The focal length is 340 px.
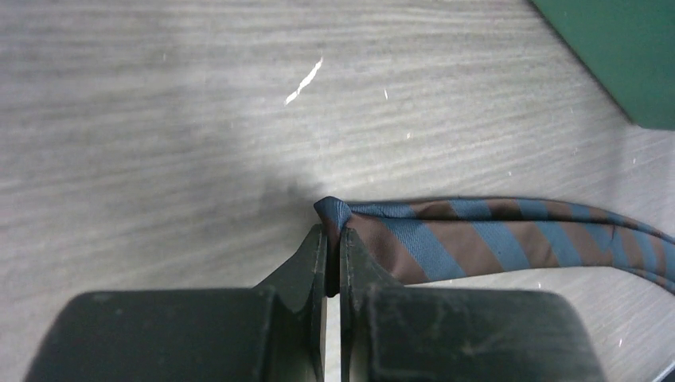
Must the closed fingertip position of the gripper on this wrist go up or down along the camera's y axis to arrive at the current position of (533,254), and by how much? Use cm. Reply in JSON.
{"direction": "down", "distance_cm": 2.6}

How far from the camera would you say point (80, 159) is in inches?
4.51

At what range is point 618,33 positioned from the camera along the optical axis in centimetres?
18.8

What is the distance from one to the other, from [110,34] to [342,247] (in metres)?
0.104

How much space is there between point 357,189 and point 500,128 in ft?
0.344

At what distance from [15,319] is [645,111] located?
37.5 centimetres

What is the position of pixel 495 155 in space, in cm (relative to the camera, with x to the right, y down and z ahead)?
(9.7, -2.2, 21.0)

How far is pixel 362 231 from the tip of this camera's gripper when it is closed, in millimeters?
25

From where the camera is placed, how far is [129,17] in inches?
4.47

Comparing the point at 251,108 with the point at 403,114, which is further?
the point at 403,114

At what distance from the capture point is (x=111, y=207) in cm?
12.1

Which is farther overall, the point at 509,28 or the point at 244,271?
the point at 509,28

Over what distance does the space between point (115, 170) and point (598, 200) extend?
0.333m

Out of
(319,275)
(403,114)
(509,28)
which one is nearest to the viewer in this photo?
(319,275)

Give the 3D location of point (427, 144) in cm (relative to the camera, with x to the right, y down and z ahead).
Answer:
(4.8, -2.5, 18.4)

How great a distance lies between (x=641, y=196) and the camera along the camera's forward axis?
315mm

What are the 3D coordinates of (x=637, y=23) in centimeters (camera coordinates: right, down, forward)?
(15.5, -8.7, 17.6)

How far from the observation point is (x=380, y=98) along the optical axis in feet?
0.540

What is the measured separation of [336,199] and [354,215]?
18 mm

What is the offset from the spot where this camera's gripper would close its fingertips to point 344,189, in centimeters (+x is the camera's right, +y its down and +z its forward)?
(0.6, -1.9, 1.5)

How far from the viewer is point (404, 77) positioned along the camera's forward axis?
0.169 meters

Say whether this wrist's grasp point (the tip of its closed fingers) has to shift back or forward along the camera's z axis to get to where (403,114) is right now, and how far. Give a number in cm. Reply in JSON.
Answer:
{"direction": "forward", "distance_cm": 2.3}

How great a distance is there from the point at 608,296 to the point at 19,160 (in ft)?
1.404

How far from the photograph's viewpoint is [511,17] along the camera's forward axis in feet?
0.641

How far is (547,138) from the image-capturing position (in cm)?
23.1

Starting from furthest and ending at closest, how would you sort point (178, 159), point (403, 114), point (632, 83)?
1. point (632, 83)
2. point (403, 114)
3. point (178, 159)
